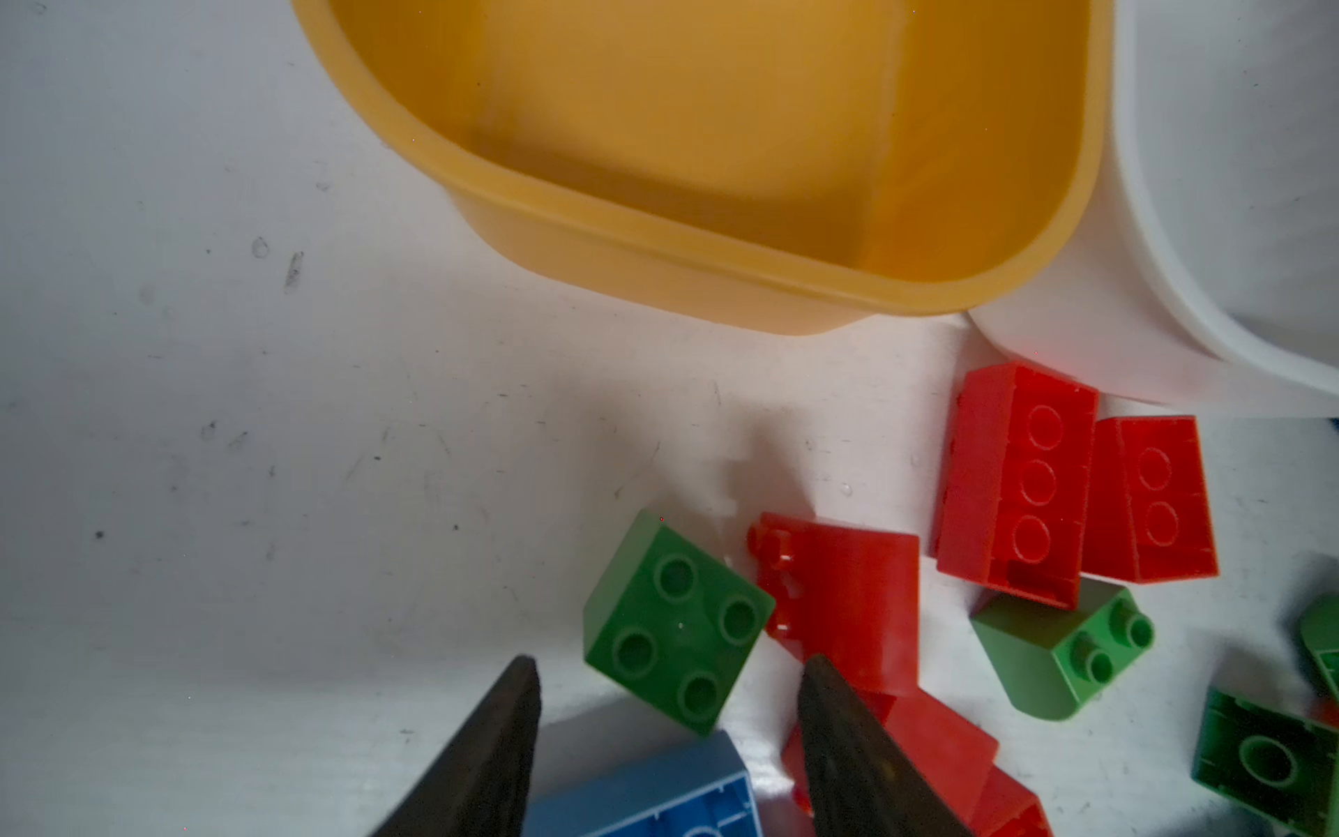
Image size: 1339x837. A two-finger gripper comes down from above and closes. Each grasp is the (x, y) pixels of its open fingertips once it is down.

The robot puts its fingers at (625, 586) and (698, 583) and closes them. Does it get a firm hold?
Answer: No

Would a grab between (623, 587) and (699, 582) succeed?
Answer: No

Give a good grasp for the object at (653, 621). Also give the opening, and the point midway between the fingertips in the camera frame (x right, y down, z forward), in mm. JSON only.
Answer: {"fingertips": [[615, 720], [705, 483]], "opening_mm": 62, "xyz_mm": [-1, 48, 127]}

